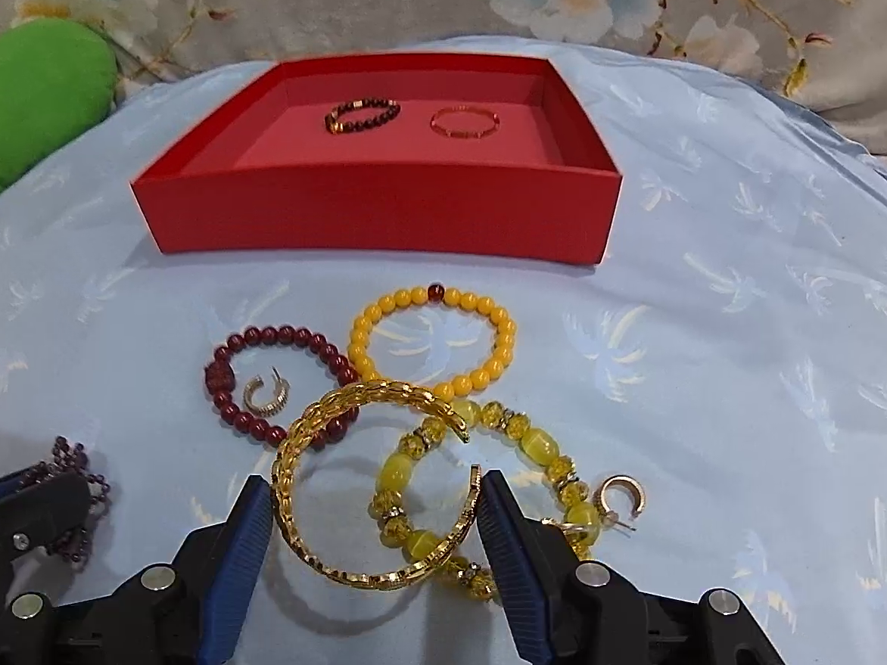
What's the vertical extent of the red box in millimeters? Roughly 51mm
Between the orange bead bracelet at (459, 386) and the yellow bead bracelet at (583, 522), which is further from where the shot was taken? The orange bead bracelet
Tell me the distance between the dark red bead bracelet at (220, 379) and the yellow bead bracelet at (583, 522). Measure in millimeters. Roughly 143mm
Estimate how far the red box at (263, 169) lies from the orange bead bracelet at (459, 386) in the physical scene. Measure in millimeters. Roughly 129mm
